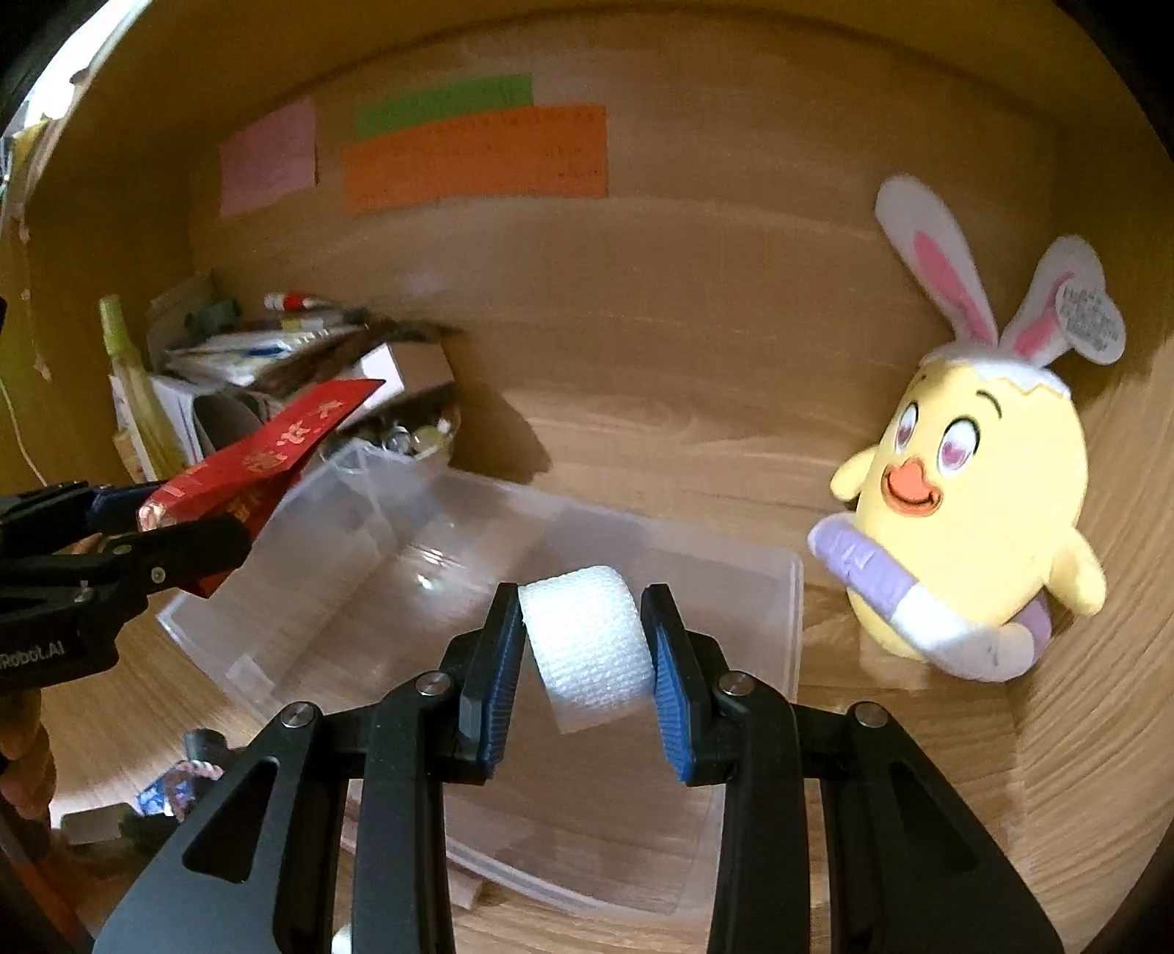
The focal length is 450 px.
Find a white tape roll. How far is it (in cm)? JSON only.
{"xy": [593, 657], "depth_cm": 9.1}
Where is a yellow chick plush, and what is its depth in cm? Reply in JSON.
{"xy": [952, 548], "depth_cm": 15.2}
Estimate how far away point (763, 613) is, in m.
0.208
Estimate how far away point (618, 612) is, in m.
0.098
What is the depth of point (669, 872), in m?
0.134
